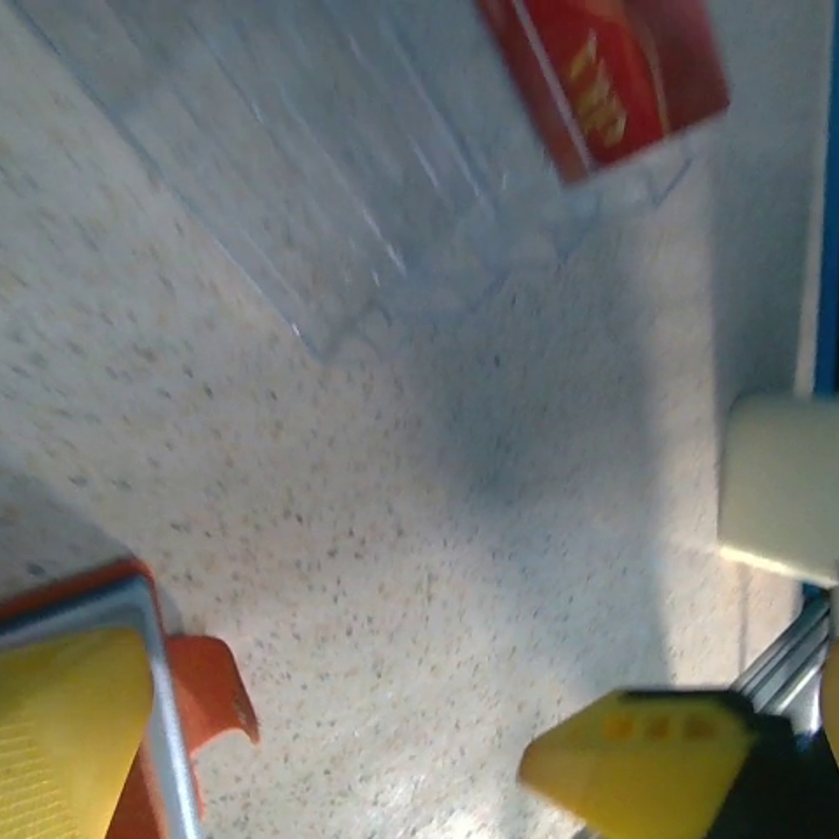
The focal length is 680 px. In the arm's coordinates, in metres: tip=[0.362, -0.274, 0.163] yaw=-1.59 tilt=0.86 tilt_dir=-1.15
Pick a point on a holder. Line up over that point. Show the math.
Holder: at (212, 691)
Going straight down, the gripper lands at: (109, 485)
Offset right in the picture ≈ 0.024 m
Offset up in the picture ≈ -0.074 m
Picture right, in the arm's axes = (cos(yaw), sin(yaw)) = (cos(-1.59), sin(-1.59)) = (-0.019, -1.000)
Picture up, in the arm's axes = (-sin(yaw), cos(yaw)) = (1.000, -0.019)
Move = offset right × picture right + offset up × picture up = 0.024 × (-0.019, -1.000) + (-0.074) × (1.000, -0.019) = (-0.074, -0.023) m
Goal = tip + move = (0.362, -0.274) + (-0.074, -0.023) = (0.288, -0.297) m
Distance to move = √((-0.074)² + (-0.023)²) = 0.077 m
Lined up before the move (within 0.02 m)? 0.077 ≥ 0.02, so no
